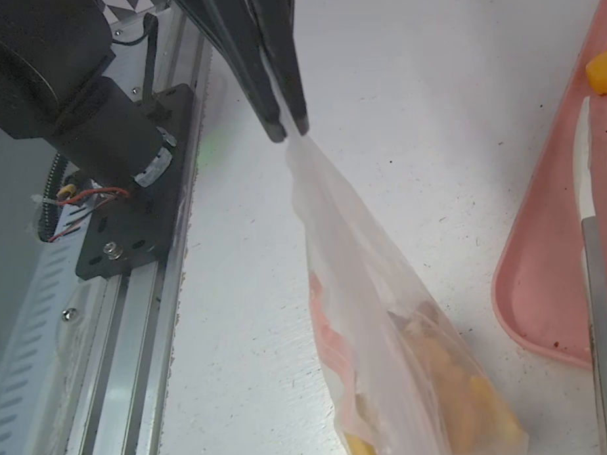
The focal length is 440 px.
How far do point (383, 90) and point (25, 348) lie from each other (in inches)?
12.42

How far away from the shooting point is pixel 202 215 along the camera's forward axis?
372mm

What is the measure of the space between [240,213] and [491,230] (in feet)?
0.618

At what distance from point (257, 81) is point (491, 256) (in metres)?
0.167

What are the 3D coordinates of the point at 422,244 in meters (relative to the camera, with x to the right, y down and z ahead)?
(0.074, 0.010, 0.262)

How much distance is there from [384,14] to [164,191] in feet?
0.835

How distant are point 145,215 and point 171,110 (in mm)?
123

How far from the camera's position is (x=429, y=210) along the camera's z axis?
27.5 cm

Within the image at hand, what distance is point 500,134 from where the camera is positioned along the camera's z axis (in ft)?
0.940

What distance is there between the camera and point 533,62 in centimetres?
31.4

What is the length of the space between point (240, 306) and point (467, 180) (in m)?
0.165

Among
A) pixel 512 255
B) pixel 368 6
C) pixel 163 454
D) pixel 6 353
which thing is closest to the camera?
pixel 512 255

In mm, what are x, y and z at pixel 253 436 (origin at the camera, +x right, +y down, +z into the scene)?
(-24, 105, 241)

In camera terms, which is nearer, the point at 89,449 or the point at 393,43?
the point at 89,449

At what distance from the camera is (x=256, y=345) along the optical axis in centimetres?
27.6

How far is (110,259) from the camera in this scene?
0.371 metres

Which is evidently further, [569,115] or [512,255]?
[569,115]

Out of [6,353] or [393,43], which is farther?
[393,43]

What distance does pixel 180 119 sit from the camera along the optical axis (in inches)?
17.63

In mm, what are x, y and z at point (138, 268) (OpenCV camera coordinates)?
(-113, 31, 368)

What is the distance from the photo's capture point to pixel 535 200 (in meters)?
0.238

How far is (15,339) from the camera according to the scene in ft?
1.245

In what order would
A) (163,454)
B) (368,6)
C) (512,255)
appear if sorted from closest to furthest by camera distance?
(512,255), (163,454), (368,6)
